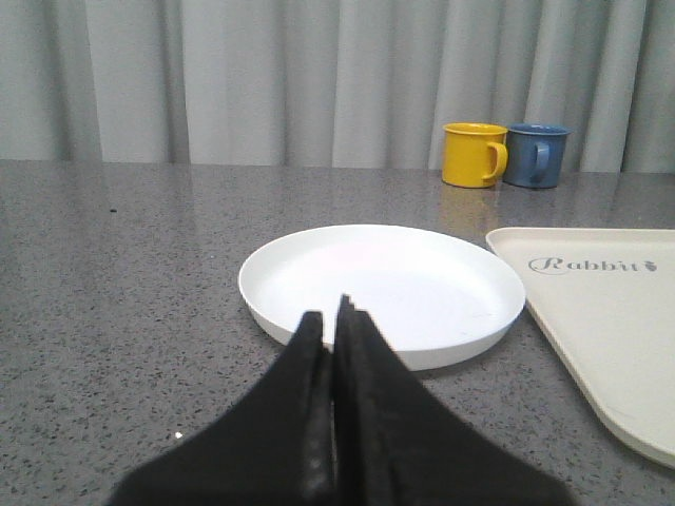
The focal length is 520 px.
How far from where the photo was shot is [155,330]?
1.024 ft

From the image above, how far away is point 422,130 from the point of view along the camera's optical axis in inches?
28.17

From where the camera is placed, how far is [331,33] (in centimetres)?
67.0

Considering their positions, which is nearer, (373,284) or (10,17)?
(373,284)

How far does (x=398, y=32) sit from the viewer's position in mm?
673

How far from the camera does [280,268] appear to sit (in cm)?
38.2

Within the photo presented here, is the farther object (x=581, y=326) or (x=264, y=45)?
(x=264, y=45)

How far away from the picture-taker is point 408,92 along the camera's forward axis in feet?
2.29

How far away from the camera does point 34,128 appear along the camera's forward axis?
0.71 metres

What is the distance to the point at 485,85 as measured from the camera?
68.6cm

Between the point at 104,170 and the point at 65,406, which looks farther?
the point at 104,170

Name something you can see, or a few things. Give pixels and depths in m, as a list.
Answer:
- white plate (380, 290): 0.368 m

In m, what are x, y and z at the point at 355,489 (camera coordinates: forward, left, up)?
(0.075, -0.003, -0.037)

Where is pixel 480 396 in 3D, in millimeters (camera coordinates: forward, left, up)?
(258, -70, -83)

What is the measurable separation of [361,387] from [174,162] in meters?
0.71

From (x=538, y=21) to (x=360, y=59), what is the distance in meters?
0.23

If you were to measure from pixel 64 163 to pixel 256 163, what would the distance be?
0.853 ft

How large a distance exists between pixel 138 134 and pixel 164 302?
0.43 metres
